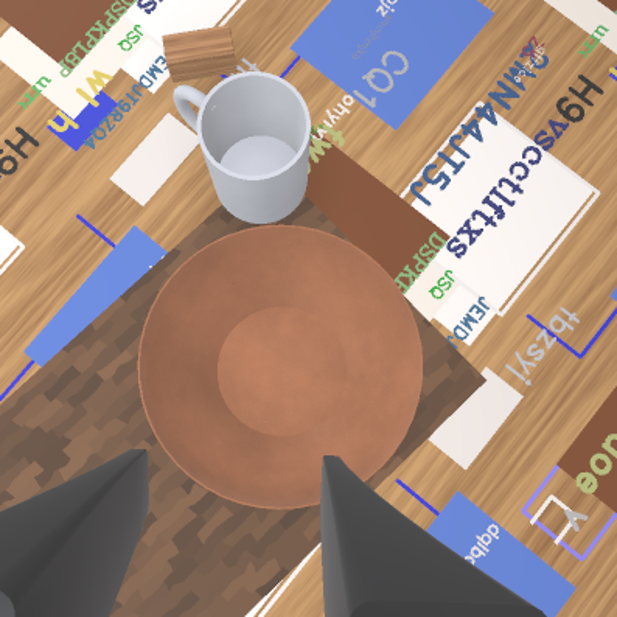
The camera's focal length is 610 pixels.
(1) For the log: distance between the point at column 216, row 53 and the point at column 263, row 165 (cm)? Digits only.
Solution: 9.4
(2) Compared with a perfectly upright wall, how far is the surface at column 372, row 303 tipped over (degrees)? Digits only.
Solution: 33
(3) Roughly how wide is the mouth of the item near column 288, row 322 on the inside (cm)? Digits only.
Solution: 19.3
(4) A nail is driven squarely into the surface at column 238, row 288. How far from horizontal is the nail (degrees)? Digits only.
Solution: 40
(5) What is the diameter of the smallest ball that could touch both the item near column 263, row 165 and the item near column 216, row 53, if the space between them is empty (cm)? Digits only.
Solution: 4.4
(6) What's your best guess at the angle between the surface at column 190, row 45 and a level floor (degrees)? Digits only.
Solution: 0
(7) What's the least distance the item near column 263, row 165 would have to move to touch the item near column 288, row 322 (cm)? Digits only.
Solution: 2.4
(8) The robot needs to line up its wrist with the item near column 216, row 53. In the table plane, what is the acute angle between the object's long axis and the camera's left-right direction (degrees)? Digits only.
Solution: 10
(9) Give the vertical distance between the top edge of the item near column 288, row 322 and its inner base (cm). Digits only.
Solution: 6.9
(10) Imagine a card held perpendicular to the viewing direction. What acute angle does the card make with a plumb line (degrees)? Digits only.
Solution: 80
